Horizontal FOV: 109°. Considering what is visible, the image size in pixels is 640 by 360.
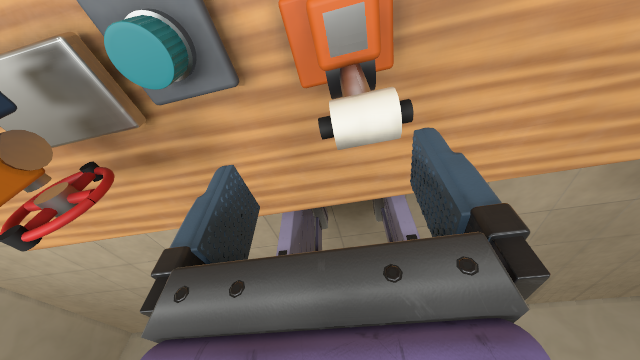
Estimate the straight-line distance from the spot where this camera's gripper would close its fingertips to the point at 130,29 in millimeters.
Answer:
341

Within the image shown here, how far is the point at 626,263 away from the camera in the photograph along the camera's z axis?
2.577 m

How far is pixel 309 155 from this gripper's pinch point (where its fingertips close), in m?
0.421

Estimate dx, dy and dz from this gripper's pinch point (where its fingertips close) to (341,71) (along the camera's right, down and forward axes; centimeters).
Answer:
(1.8, -10.2, 9.2)

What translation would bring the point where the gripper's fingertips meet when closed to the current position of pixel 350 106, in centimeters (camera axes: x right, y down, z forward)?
(1.7, -4.4, 1.8)

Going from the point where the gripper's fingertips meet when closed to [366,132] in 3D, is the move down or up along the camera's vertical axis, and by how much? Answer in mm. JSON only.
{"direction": "up", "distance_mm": 28}

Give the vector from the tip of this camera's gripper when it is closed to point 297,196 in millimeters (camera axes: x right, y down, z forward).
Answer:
(-66, 50, 514)

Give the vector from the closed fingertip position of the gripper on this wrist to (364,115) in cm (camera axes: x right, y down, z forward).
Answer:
(2.5, -3.8, 1.6)

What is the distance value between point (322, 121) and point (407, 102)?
5.8 cm

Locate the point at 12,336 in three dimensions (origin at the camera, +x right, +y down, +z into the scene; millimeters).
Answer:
(-4082, 2078, 3046)

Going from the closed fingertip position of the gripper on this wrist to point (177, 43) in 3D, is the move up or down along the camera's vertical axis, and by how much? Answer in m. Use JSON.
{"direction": "up", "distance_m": 0.190}

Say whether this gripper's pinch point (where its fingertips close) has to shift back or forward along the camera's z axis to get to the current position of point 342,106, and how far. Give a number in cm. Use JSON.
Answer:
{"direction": "forward", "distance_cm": 2.0}

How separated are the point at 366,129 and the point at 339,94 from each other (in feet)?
0.410

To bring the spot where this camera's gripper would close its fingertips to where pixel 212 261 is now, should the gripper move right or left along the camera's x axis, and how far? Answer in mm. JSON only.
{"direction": "left", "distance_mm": 48}

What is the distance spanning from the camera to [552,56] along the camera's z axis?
1.314ft

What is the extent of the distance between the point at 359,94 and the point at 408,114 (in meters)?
0.036

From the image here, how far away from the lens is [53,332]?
343.2 cm

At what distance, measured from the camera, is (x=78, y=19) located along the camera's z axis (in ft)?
1.194

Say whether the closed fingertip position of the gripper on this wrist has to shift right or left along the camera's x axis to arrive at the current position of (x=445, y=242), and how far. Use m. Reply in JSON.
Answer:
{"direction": "right", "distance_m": 0.030}

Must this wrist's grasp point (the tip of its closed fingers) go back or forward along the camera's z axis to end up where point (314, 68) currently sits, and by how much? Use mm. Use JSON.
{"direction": "forward", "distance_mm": 248}
